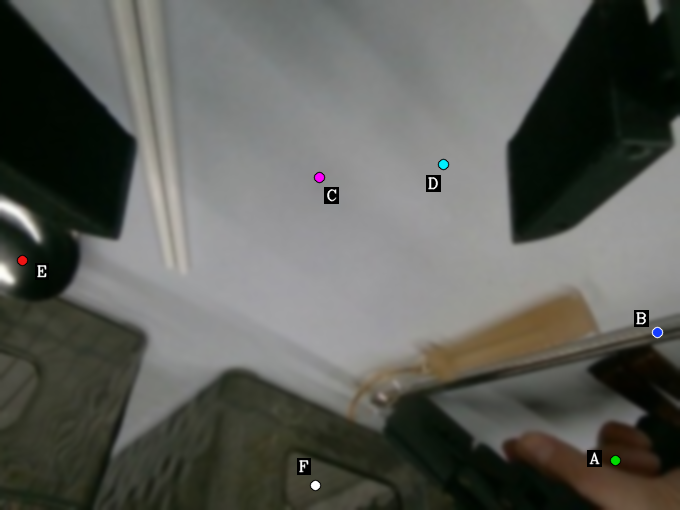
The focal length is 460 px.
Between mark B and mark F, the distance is 18.9 centimeters.
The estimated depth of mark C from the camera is 16.2 centimeters.
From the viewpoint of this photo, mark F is 23.0 centimeters away.
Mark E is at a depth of 16.5 centimeters.
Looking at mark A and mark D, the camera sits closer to mark D.
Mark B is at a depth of 22.4 centimeters.
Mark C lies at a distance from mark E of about 10.6 centimeters.
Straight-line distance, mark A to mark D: 17.9 centimeters.
